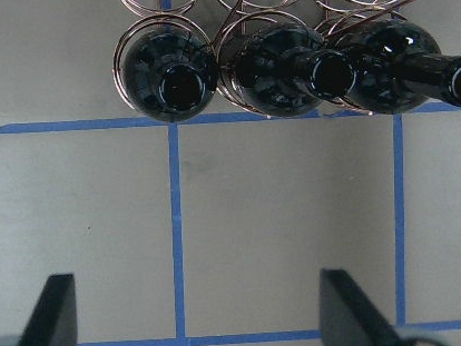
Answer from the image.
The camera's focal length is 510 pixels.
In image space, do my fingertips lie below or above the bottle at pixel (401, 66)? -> Below.
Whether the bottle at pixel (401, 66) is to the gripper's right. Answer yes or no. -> Yes.
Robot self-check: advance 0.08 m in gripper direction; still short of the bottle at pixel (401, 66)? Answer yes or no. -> Yes.
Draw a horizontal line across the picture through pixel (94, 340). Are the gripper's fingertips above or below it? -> Above.
